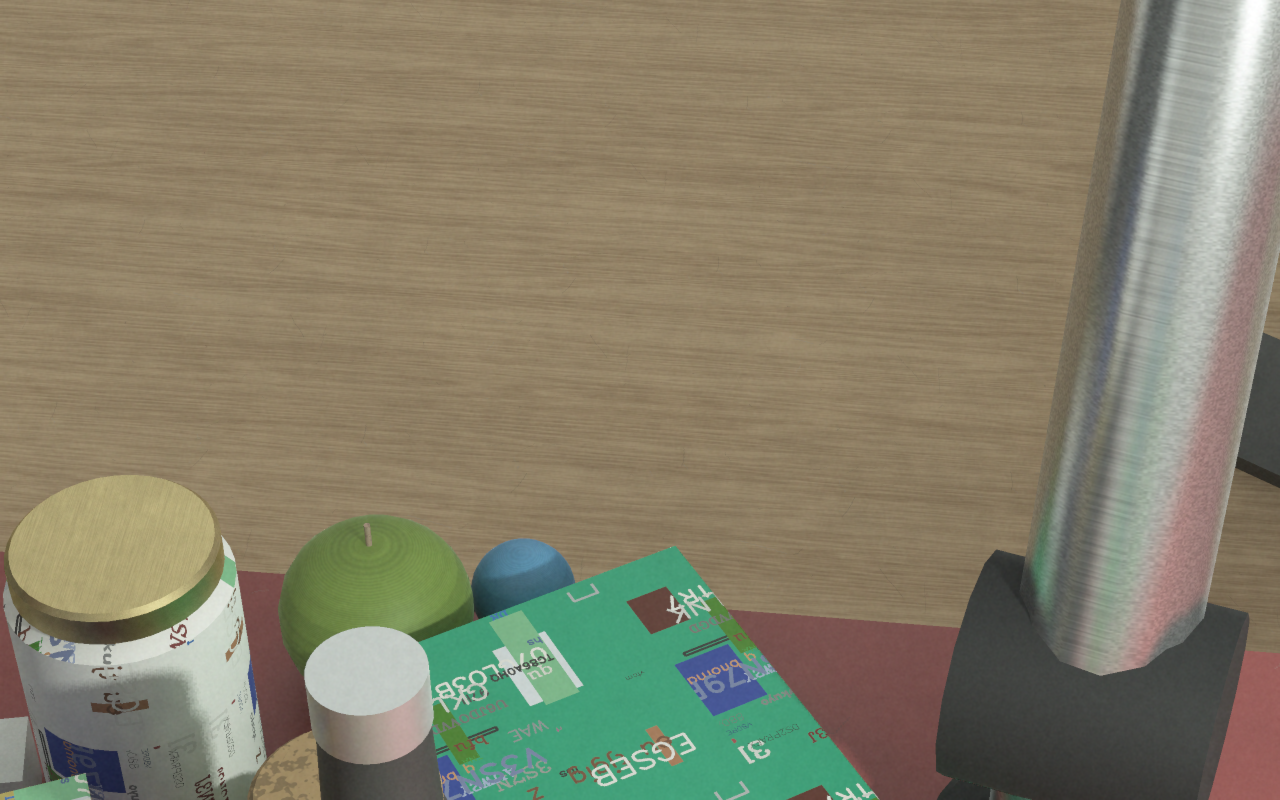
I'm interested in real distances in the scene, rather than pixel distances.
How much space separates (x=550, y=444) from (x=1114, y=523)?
5.217 feet

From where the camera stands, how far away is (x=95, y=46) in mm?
2938

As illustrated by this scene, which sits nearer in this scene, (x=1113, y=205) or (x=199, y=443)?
(x=1113, y=205)

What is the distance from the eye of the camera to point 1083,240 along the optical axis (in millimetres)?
795

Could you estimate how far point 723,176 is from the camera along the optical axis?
2.714 meters

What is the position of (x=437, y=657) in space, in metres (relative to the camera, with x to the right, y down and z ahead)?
(-0.076, 0.097, 0.958)

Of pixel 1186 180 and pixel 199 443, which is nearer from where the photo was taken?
pixel 1186 180

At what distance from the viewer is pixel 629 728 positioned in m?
0.928

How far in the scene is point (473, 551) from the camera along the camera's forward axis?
2.269 meters

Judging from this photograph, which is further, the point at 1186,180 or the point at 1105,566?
the point at 1105,566

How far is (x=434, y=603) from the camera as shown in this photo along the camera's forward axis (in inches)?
38.72

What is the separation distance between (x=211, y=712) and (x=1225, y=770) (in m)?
0.388

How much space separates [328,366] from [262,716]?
147.5 centimetres

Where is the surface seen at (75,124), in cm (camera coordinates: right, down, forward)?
(-62.2, -30.4, 281.2)

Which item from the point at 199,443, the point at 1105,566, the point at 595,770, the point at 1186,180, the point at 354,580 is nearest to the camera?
the point at 1186,180

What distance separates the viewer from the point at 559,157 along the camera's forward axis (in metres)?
2.747

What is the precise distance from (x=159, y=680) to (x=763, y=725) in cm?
21.7

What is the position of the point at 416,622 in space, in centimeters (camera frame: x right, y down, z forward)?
(-8.6, 8.5, 97.8)

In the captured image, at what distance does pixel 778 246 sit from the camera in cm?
261.5

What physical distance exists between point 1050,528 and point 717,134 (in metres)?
1.980

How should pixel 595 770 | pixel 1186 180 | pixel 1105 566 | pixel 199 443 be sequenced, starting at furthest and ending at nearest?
pixel 199 443 → pixel 595 770 → pixel 1105 566 → pixel 1186 180

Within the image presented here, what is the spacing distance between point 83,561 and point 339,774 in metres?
0.307

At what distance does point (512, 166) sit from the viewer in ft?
8.974
